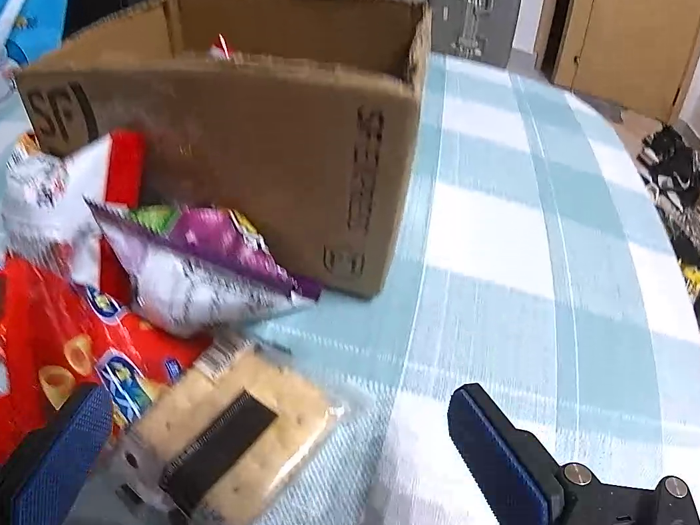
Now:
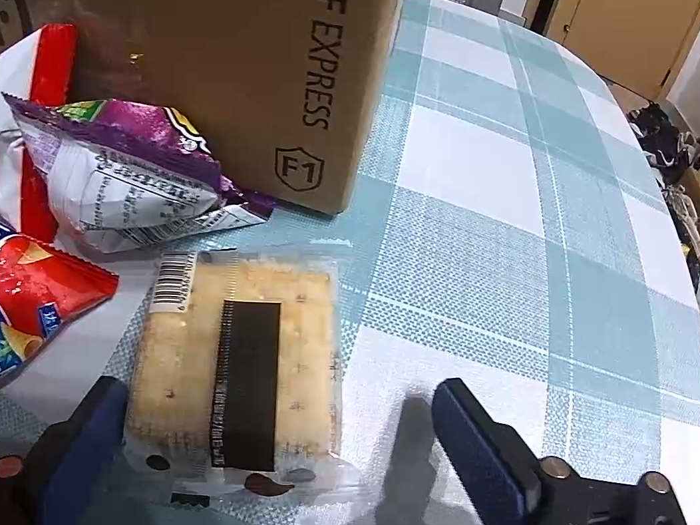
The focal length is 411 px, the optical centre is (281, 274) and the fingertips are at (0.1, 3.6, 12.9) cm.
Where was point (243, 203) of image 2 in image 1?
[297, 290]
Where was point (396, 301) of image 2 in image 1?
[427, 367]
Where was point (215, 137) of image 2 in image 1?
[271, 233]
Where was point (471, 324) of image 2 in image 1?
[489, 382]
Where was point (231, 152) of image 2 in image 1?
[285, 245]
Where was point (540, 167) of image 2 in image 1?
[551, 231]
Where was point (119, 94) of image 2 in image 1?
[182, 191]
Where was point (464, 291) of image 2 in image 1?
[483, 353]
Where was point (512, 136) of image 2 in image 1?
[526, 203]
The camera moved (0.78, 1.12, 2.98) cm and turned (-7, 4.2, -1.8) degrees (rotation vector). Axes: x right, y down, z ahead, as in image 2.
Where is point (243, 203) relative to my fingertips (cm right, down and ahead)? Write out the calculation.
In image 1: (297, 290)
Lens distortion: small
Without the rotation = (297, 290) rotated by (7, -4.2, 1.8) degrees = (267, 240)
Shift in y = 240 − 203 = 37 px
Pixels from centre = 240 − 274 = -34 px
Depth = (focal length × move down − pixels from centre × move ahead) / shift = (411 × 1.12 − (-34) × 2.98) / 37 = (460.32 − (-101.32)) / 37 = 561.64 / 37 = 15.2 cm
Right of the camera = (x − centre x) × depth / focal length = (243 − 281) × 15.2 / 411 = -1.4 cm
Down from the camera = (y − centre y) × depth / focal length = (203 − 274) × 15.2 / 411 = -2.6 cm
From the fingertips = (right, down, depth) − fingertips = (-1.4, -2.6, 15.2) − (0.1, 3.6, 12.9) = (-1.5, -6.2, 2.3) cm
Between the fingers? no
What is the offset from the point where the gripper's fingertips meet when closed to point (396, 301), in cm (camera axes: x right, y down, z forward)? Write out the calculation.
In image 1: (427, 367)
Lens distortion: too large to triangulate
Depth ≈ 14.0 cm
Right of the camera = (x − centre x) × depth / focal length = (396 − 281) × 14.0 / 411 = 3.9 cm
Down from the camera = (y − centre y) × depth / focal length = (301 − 274) × 14.0 / 411 = 0.9 cm
From the fingertips = (right, down, depth) − fingertips = (3.9, 0.9, 14.0) − (0.1, 3.6, 12.9) = (3.8, -2.7, 1.1) cm
Between the fingers? no
